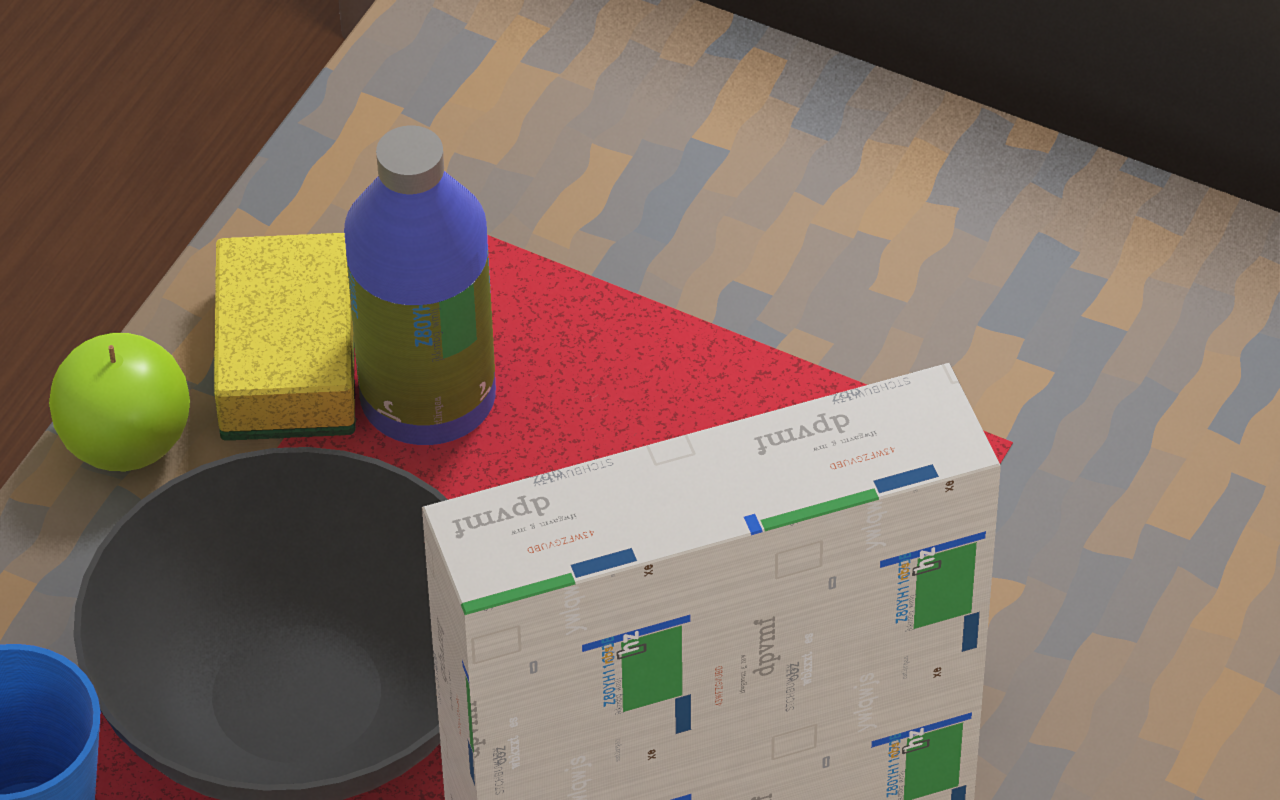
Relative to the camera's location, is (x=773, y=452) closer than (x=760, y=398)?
Yes

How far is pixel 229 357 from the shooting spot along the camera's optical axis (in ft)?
7.08

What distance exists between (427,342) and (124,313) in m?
0.97

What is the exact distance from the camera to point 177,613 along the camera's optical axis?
208.8cm

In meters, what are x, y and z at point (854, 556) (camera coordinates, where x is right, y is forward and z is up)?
(0.085, 1.811, -0.062)

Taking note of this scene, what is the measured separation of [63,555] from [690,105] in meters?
0.41

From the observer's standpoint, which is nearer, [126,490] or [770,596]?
[770,596]

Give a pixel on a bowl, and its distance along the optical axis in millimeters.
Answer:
[268,626], 2099 millimeters

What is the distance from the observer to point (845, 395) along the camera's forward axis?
182.0cm

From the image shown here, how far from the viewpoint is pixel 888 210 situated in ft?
7.42

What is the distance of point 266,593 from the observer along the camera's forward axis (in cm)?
210.5

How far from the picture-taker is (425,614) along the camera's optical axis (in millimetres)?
2085

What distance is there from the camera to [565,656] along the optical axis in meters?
1.80

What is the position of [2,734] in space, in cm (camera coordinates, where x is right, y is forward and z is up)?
(-28.1, 202.3, -14.7)

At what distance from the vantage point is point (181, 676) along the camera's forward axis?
6.816ft

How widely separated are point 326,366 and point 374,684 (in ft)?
0.54

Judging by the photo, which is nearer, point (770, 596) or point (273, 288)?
point (770, 596)

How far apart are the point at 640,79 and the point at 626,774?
0.55m
